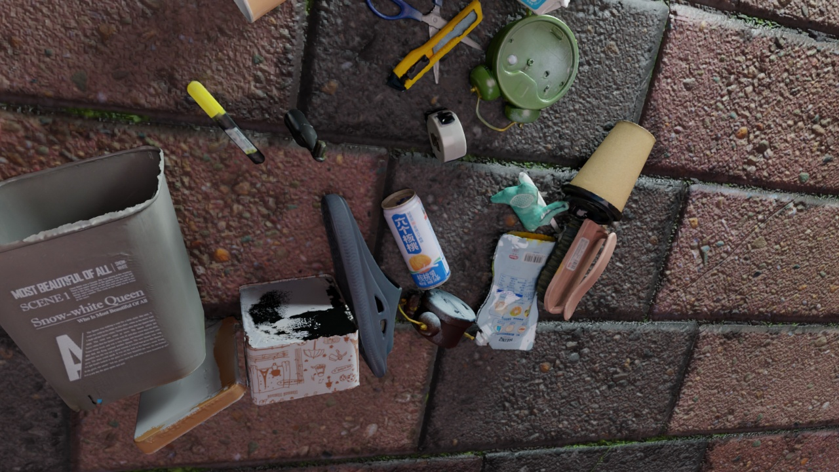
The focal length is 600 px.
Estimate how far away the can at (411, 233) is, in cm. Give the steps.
Opposite edges: (394, 192), (437, 287)
True size across the view ≈ 14.2 cm
Size in the image = √((437 − 394)² + (287 − 192)²) = 104 px
Depth = focal length × true size ÷ size in the image = 600 × 14.2 ÷ 104 = 81.9 cm
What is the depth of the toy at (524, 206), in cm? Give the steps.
Opposite edges: (503, 188), (548, 224)
True size across the view ≈ 8.3 cm
Size in the image = √((548 − 503)² + (224 − 188)²) = 58 px
Depth = focal length × true size ÷ size in the image = 600 × 8.3 ÷ 58 = 85.9 cm
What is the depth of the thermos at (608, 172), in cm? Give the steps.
Opposite edges: (628, 121), (584, 218)
True size across the view ≈ 15.4 cm
Size in the image = √((628 − 584)² + (218 − 121)²) = 107 px
Depth = focal length × true size ÷ size in the image = 600 × 15.4 ÷ 107 = 86.4 cm
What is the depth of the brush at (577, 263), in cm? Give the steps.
Opposite edges: (602, 226), (544, 310)
True size across the view ≈ 14.9 cm
Size in the image = √((602 − 544)² + (310 − 226)²) = 102 px
Depth = focal length × true size ÷ size in the image = 600 × 14.9 ÷ 102 = 87.6 cm
